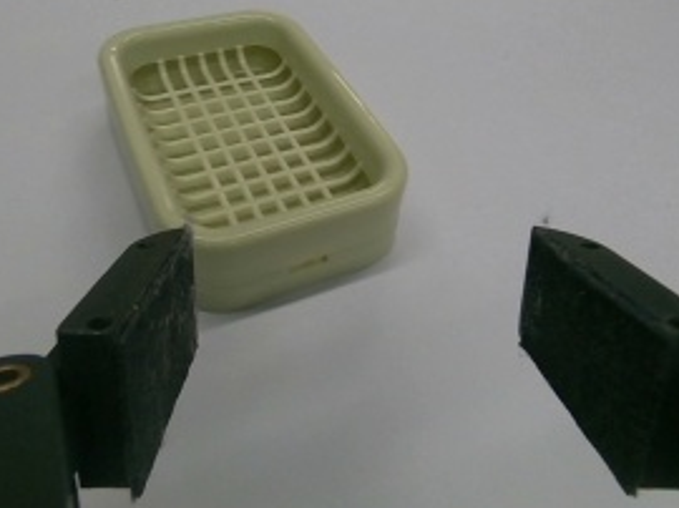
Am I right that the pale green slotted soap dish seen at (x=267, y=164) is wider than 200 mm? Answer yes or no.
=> no
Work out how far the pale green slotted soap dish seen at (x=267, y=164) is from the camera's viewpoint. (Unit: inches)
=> 7.9
